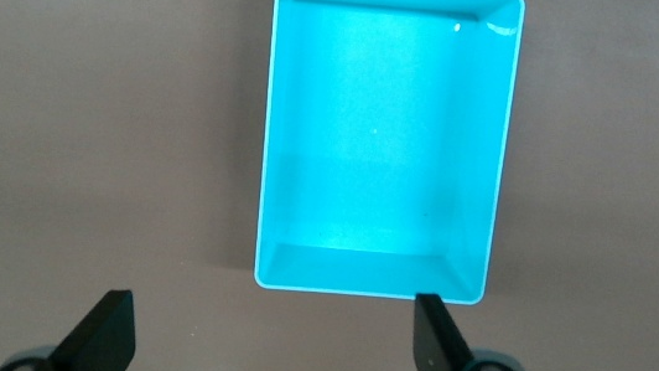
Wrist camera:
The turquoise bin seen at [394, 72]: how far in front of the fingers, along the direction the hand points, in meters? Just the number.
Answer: 0.414
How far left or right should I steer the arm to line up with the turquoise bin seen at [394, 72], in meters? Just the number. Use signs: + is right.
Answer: 0.114
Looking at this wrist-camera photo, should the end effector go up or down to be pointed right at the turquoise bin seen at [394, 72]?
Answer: up
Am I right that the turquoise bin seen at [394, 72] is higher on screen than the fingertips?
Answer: yes
